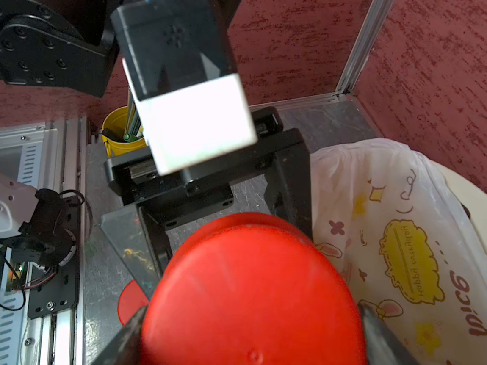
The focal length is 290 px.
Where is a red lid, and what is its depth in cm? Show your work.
Location: (254, 349)
Endpoints: (145, 317), (359, 317)
Apparent size = 359 − 145 = 214 px
Physical size ≈ 5.9 cm
Depth = focal length × physical size / apparent size = 290 × 5.9 / 214 = 8.0 cm
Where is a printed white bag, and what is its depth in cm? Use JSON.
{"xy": [393, 229], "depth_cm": 35.7}
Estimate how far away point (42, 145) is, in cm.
64.2
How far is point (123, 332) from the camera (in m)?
0.08
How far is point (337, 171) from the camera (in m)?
0.31
